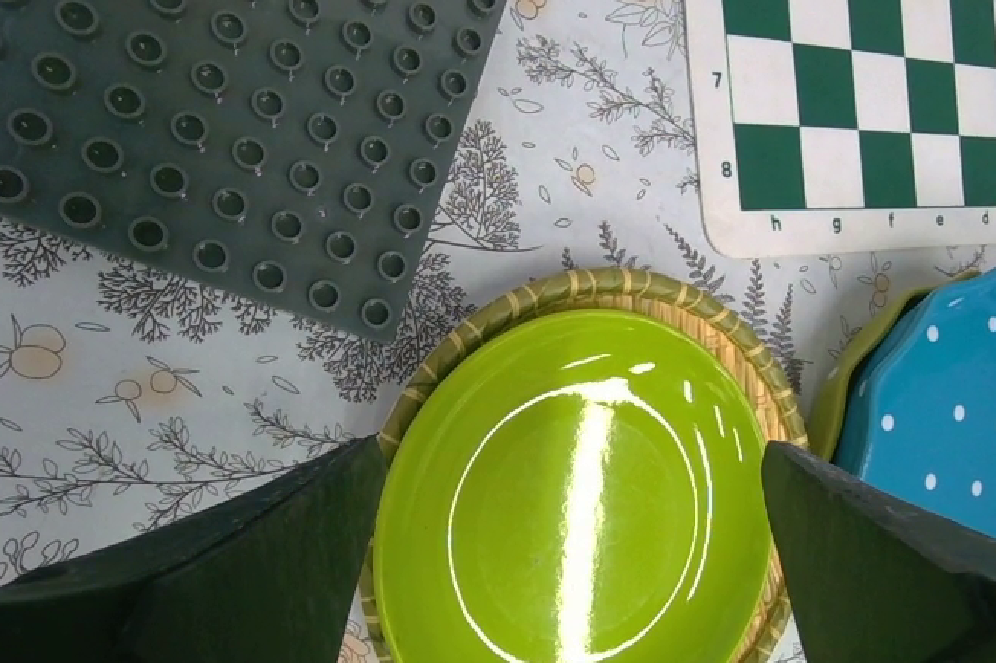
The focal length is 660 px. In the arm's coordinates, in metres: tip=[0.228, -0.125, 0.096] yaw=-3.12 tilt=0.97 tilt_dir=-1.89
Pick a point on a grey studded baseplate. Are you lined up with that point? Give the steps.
Grey studded baseplate: at (214, 136)
Spot straight below the gripper: (483, 437)
Offset right in the image ≈ -0.076 m
Offset up in the image ≈ 0.087 m
Image right, in the arm's axes = (cos(yaw), sin(yaw)) = (cos(-3.12), sin(-3.12)) = (-1.000, -0.022)
Image up, in the arm's axes = (-sin(yaw), cos(yaw)) = (0.022, -1.000)
Move = offset right * image right + offset up * image up = -0.076 * (-1.000, -0.022) + 0.087 * (0.022, -1.000) = (0.078, -0.085) m
Goal = tip + move = (0.228, -0.125) + (0.078, -0.085) = (0.306, -0.210) m
Length of the move = sqrt(0.078^2 + (-0.085)^2) = 0.115 m
Lined up (within 0.02 m)? 0.115 >= 0.02, so no
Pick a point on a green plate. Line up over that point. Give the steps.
Green plate: at (575, 530)
Spot straight below the gripper: (483, 437)
Offset right in the image ≈ 0.037 m
Offset up in the image ≈ -0.035 m
Image right, in the arm's axes = (cos(yaw), sin(yaw)) = (cos(-3.12), sin(-3.12)) = (-1.000, -0.022)
Image up, in the arm's axes = (-sin(yaw), cos(yaw)) = (0.022, -1.000)
Move = offset right * image right + offset up * image up = 0.037 * (-1.000, -0.022) + (-0.035) * (0.022, -1.000) = (-0.038, 0.034) m
Goal = tip + move = (0.228, -0.125) + (-0.038, 0.034) = (0.190, -0.091) m
Length of the move = sqrt((-0.038)^2 + 0.034^2) = 0.051 m
Already lined up (within 0.02 m)? 0.051 >= 0.02, so no
